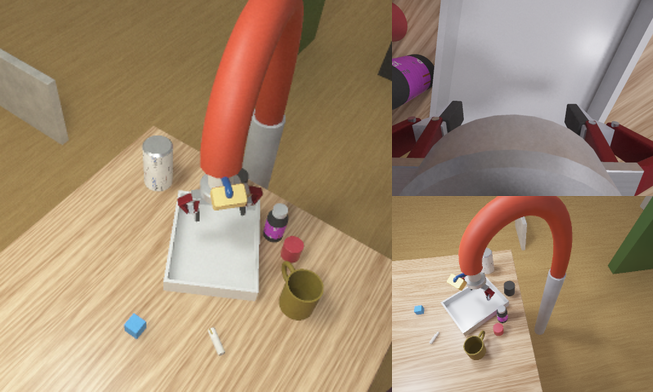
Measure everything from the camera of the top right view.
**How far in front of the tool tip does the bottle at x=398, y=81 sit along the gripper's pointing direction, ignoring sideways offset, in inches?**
0.7 inches.

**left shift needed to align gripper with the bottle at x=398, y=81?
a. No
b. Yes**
b

